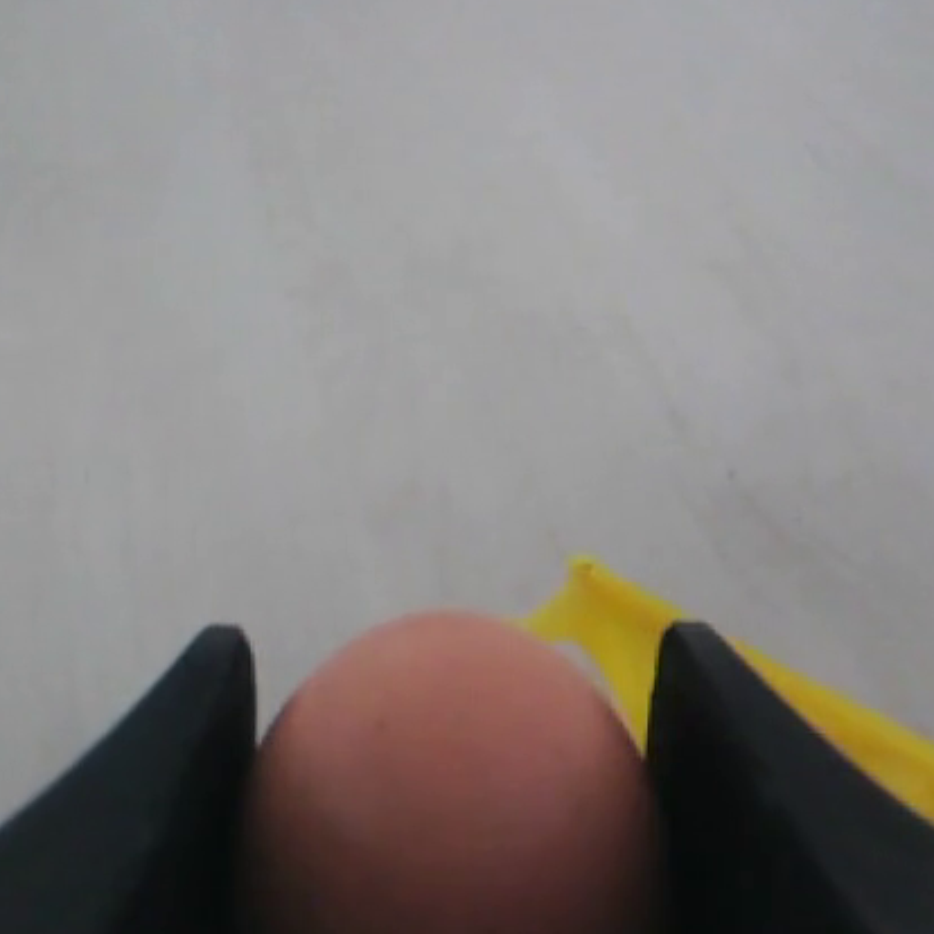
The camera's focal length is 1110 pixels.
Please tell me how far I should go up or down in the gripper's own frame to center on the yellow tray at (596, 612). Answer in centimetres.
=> Down by 2.9 centimetres.
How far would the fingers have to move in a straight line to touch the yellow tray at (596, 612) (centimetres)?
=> 7.8 centimetres.
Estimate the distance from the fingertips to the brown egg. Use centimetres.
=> 3.3 centimetres.
